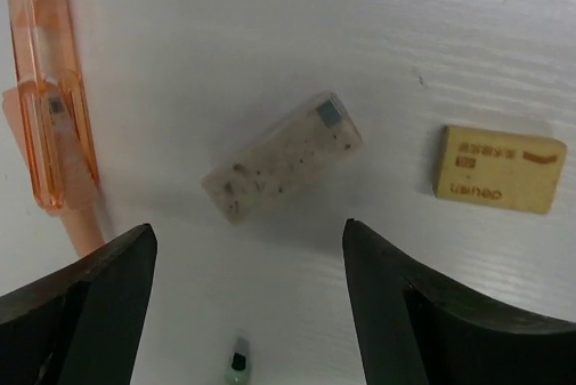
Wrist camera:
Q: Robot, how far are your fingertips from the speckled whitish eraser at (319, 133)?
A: about 0.041 meters
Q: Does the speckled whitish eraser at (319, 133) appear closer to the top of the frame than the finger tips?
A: yes
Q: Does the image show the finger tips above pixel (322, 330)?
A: yes
